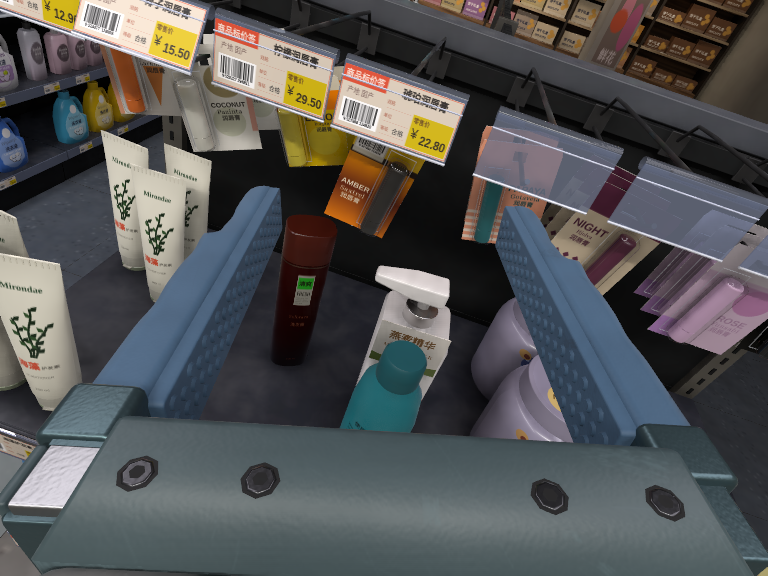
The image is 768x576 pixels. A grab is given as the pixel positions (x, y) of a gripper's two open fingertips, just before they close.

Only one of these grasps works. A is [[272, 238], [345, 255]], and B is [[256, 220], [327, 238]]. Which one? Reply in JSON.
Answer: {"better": "A", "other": "slips"}

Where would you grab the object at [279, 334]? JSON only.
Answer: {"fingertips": [[276, 244], [338, 255]]}

